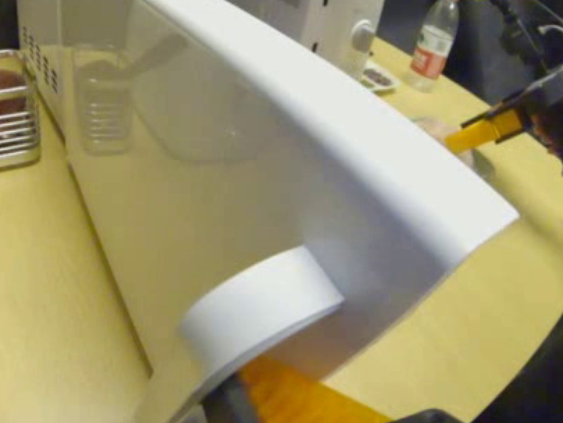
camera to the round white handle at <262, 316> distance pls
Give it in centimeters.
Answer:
The round white handle at <262, 316> appears at a camera distance of 11.7cm.
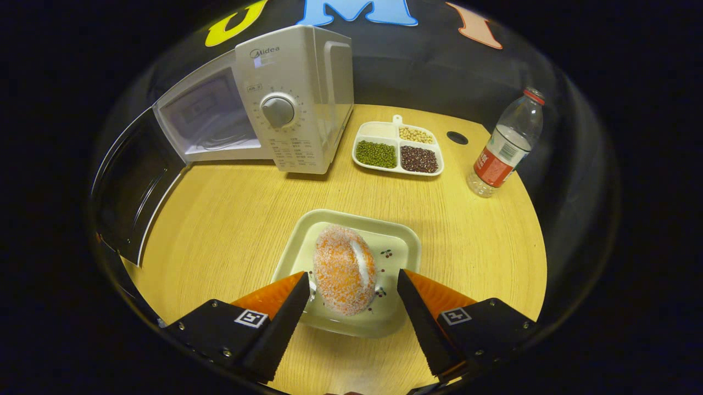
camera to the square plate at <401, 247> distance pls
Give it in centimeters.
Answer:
The square plate at <401, 247> appears at a camera distance of 20.3cm.
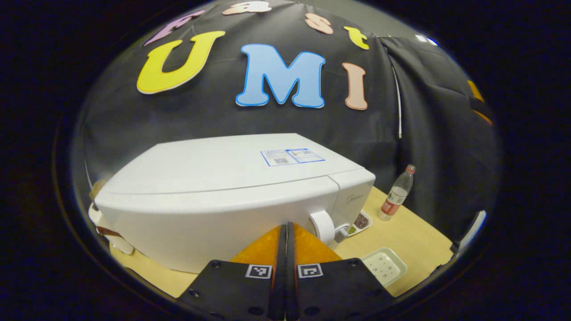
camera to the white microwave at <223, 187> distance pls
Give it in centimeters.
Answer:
The white microwave at <223, 187> appears at a camera distance of 13.2cm.
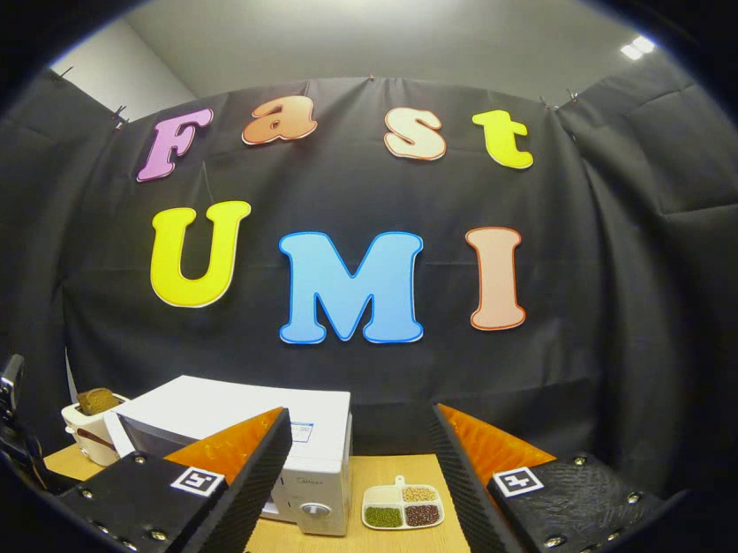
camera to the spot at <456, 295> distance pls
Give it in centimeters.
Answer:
The spot at <456, 295> appears at a camera distance of 65.9cm.
